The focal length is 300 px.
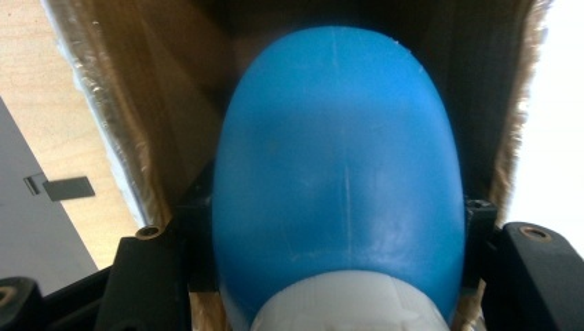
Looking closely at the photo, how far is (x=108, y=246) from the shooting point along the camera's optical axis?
0.32 meters

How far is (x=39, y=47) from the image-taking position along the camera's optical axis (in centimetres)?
23.3

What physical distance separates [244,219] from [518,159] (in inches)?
2.75

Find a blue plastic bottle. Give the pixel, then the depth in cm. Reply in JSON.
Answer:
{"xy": [338, 151], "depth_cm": 6.5}

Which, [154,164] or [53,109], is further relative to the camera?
[53,109]

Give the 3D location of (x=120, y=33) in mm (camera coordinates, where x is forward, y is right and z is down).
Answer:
(72, -42, -32)

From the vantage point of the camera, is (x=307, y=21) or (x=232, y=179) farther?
(x=307, y=21)

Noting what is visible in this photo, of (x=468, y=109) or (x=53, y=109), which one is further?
(x=53, y=109)

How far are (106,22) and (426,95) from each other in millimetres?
76

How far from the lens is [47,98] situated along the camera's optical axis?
251 millimetres

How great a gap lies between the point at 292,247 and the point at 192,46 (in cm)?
9.9

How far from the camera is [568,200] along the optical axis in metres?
0.27

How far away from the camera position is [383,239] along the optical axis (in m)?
0.06

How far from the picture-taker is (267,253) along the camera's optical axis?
65 mm

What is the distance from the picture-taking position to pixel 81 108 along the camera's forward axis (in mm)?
253

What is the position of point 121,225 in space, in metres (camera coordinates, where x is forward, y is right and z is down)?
(0.307, -0.176, 0.062)

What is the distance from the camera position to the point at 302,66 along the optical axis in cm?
7.0
